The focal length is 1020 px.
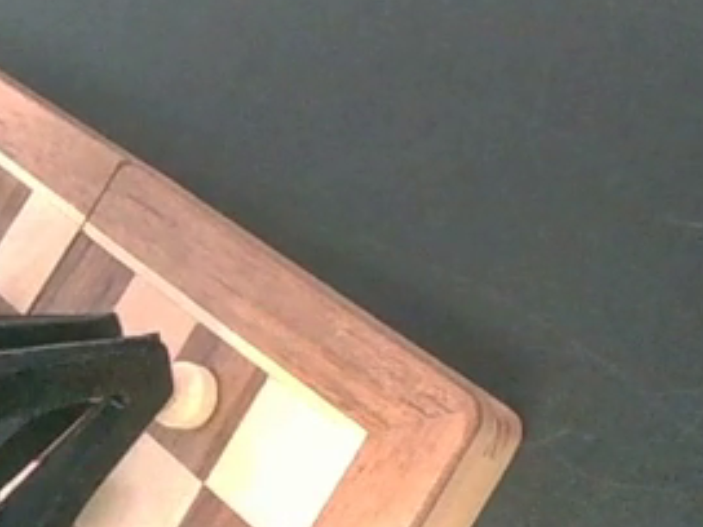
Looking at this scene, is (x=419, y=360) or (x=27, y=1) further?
(x=27, y=1)

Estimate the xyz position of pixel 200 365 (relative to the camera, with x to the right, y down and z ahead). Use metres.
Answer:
(-0.037, 0.026, 0.266)

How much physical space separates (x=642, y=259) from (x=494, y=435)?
0.05m

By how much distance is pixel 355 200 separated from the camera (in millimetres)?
287

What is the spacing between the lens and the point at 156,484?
0.26 metres

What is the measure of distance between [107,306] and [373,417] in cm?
9.6

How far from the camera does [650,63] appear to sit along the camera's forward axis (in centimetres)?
24.9

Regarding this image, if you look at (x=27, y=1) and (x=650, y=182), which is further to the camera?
(x=27, y=1)

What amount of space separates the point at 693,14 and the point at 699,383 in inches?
3.75

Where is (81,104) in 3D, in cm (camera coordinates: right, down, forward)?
(-9.2, -5.5, 36.9)

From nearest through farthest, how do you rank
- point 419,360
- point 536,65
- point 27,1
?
point 419,360 → point 536,65 → point 27,1

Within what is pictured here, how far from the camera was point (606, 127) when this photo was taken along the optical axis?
0.819 feet

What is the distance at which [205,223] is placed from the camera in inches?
11.05

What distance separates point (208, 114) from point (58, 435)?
0.13 metres

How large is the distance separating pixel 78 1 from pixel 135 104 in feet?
0.21

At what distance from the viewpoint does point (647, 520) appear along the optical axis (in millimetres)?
213

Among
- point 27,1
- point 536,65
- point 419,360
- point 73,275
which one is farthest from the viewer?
point 27,1

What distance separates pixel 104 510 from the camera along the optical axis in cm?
26.8

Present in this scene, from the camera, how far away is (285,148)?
0.31 metres

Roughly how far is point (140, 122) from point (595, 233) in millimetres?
171

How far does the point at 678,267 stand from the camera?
0.23m

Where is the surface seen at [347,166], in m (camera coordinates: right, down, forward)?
(0.000, -0.028, 0.293)
